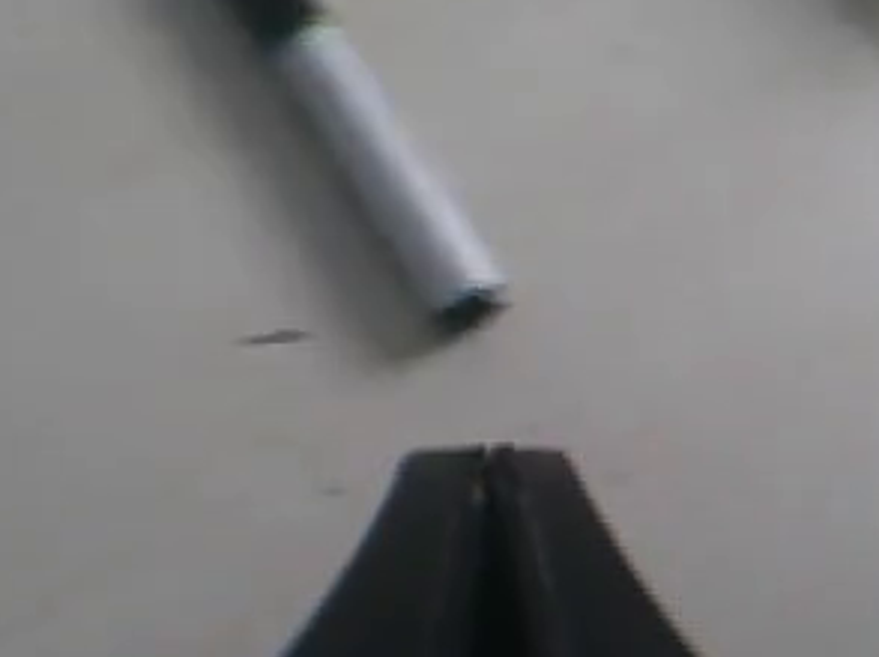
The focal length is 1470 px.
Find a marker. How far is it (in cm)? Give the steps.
Pixel: (446, 264)
Edge pixels: (262, 50), (324, 9)
Size in pixels = √((324 − 262)² + (50 − 9)²) = 74 px
True size ≈ 1.6 cm
Distance = focal length × true size / size in pixels = 1470 × 1.6 / 74 = 31.8 cm
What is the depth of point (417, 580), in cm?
9.3
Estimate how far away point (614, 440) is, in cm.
31.6
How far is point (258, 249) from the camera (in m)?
0.31
